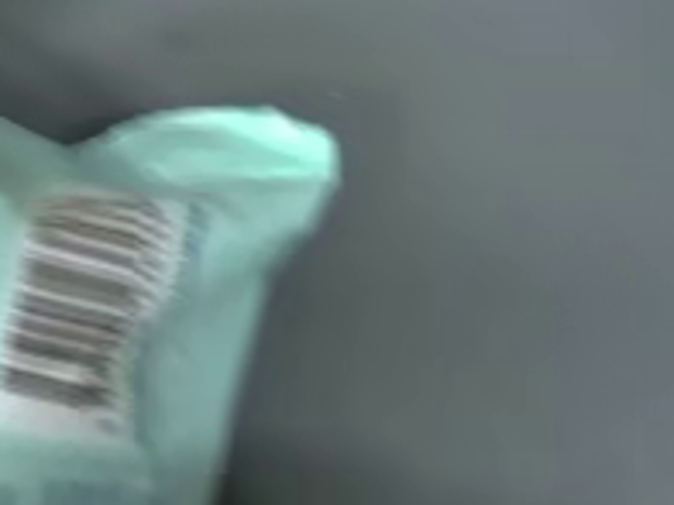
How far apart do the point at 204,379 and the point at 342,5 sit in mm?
58

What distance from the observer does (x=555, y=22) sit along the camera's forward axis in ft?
0.531

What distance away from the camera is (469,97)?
0.523 feet

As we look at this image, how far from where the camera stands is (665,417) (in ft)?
0.504

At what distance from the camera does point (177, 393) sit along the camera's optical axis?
0.424 ft

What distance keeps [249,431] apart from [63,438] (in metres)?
0.035

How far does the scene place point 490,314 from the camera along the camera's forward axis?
0.155 metres

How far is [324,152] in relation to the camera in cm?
13.6

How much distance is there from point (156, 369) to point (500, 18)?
0.070 meters

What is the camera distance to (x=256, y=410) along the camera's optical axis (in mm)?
150

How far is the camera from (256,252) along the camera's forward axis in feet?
0.448

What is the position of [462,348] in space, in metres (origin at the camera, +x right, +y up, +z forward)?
(0.016, -0.013, 0.154)

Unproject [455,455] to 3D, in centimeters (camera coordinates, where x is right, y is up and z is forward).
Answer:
(1.5, -2.7, 15.1)

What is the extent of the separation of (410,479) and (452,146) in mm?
45

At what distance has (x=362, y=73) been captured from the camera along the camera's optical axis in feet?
0.522

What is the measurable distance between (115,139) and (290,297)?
0.035m

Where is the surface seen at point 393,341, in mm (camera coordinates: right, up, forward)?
(7, -12, 153)
